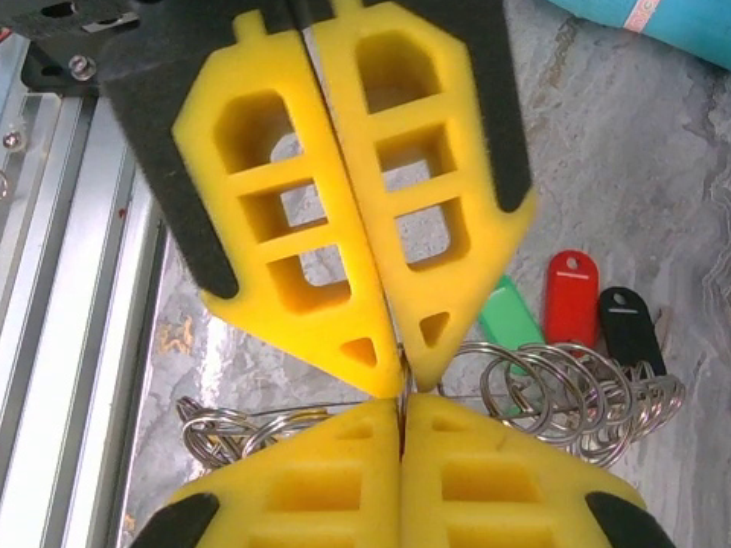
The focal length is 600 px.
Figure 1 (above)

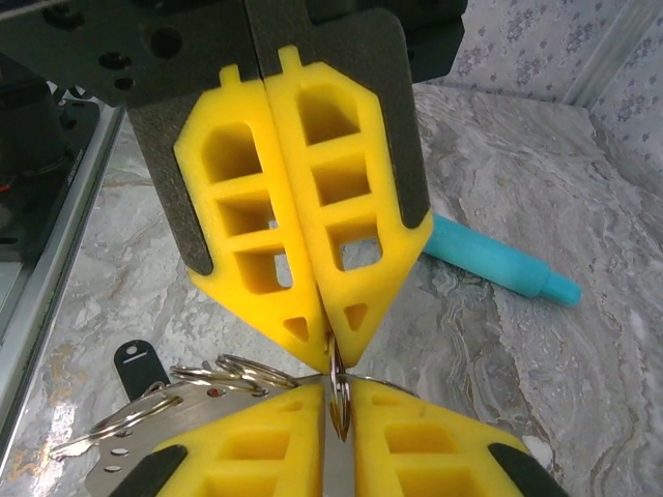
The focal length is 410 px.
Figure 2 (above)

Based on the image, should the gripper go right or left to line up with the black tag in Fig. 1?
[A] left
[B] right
B
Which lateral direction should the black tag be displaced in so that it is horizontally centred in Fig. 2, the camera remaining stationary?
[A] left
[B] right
B
